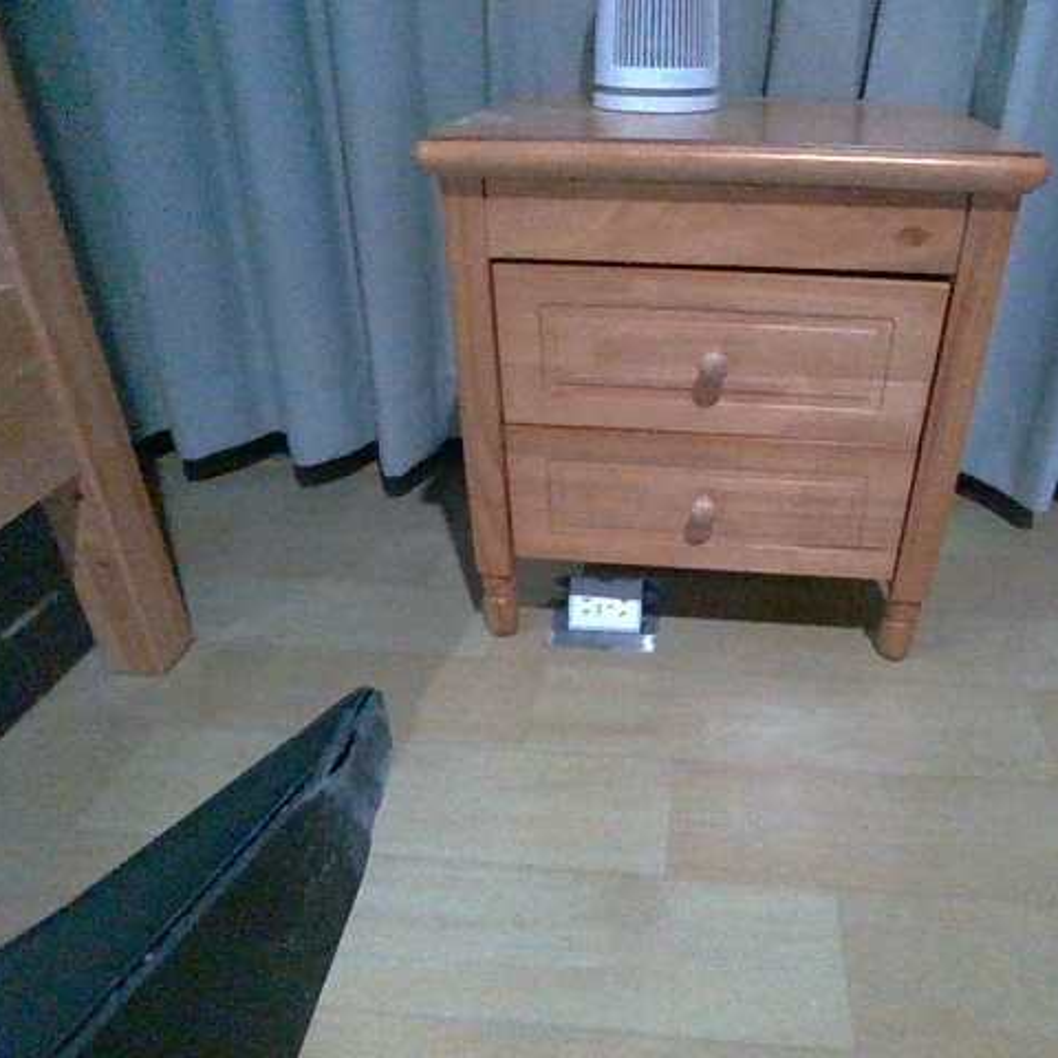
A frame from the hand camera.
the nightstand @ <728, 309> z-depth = 70.9cm
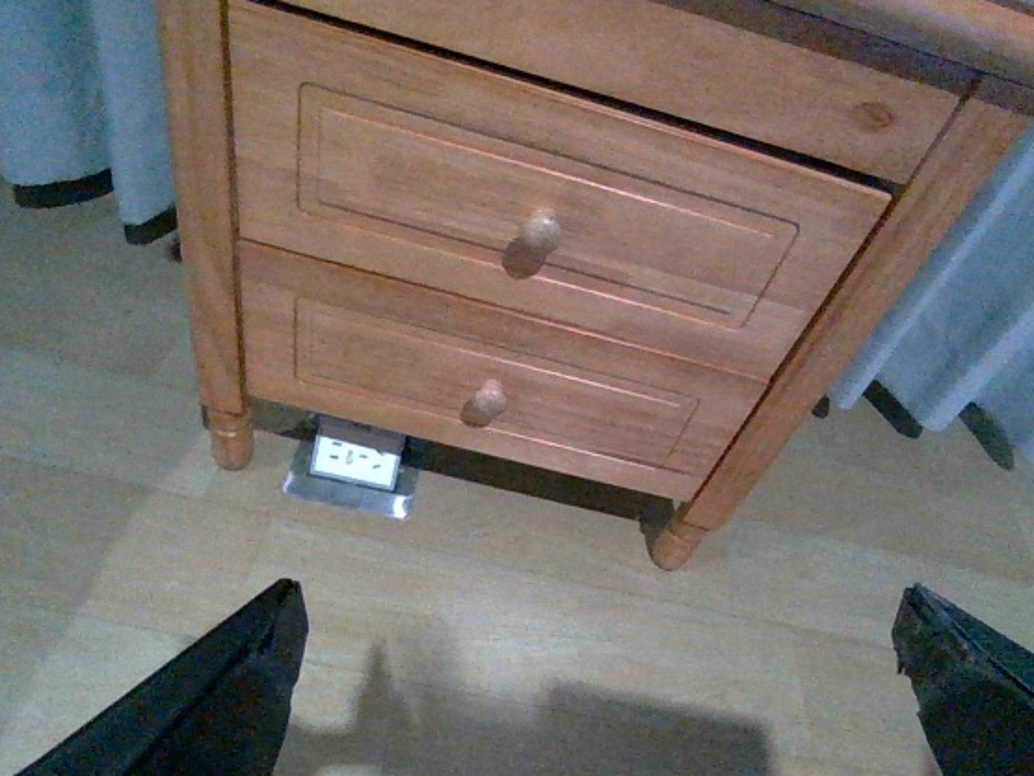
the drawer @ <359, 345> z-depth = 52.3cm
